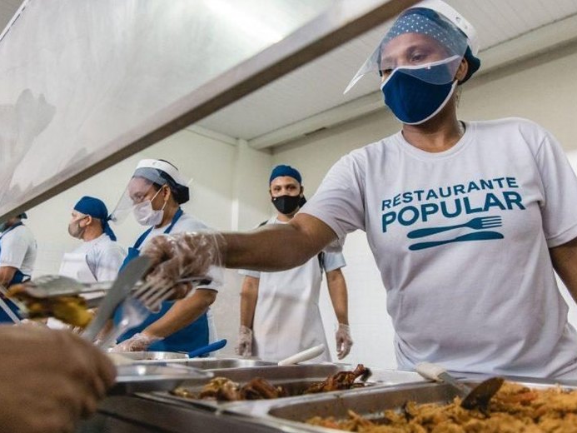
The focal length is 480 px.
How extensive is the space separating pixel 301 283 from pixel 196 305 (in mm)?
1115

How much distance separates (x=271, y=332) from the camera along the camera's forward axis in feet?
10.1

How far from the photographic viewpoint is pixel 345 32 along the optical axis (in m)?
0.50

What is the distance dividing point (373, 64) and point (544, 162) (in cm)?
51

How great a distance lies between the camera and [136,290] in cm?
73

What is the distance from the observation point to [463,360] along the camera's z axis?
1.13 m

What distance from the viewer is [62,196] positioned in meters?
5.10

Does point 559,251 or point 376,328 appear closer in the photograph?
point 559,251

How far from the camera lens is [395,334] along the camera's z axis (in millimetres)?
1307

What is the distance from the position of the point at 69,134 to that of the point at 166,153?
4.91 metres

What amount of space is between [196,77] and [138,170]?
1.94m

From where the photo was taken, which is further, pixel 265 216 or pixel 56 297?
pixel 265 216

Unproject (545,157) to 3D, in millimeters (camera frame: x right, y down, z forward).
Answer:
(658, -150, 1237)

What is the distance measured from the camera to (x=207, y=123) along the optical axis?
19.8ft

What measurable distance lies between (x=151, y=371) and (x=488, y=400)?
0.52 m

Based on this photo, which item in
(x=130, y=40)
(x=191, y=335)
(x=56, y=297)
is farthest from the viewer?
(x=191, y=335)

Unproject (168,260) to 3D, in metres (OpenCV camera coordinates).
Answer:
(-0.22, 0.08, 0.89)

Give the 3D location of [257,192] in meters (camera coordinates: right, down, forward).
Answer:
(-0.43, -0.33, 6.62)

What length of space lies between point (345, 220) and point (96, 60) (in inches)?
29.3

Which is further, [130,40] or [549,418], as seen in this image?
[130,40]

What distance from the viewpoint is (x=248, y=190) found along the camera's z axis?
6.53 m

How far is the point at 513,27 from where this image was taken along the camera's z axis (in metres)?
3.93

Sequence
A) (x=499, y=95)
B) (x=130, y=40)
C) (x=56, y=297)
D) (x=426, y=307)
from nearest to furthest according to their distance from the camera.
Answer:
(x=56, y=297) → (x=130, y=40) → (x=426, y=307) → (x=499, y=95)
